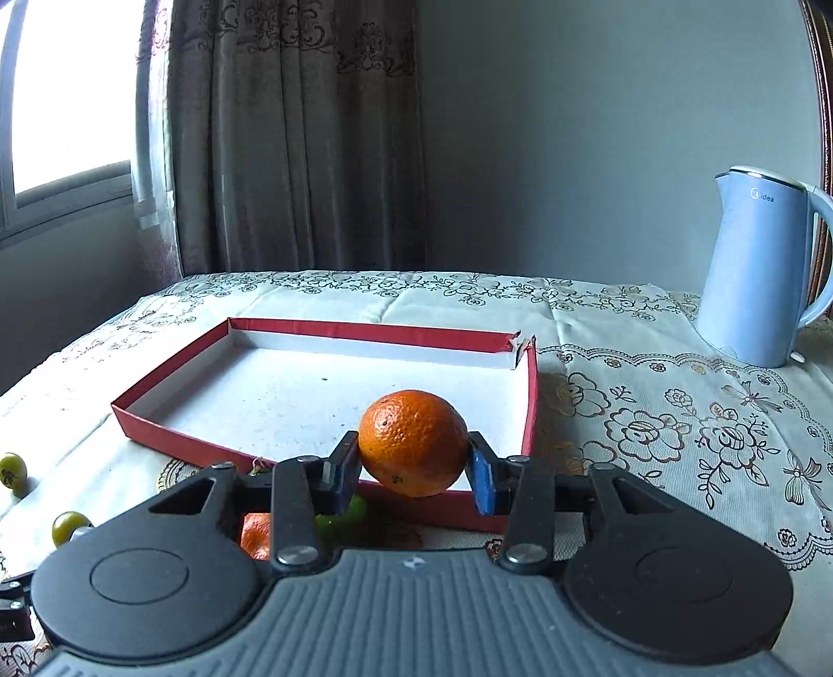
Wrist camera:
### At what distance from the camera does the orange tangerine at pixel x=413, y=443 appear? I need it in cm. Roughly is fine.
11

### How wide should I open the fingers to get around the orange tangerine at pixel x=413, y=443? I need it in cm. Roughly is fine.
3

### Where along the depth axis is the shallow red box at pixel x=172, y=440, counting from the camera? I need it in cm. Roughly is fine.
23

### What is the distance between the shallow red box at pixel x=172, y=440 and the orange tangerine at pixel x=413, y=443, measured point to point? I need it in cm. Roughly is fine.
21

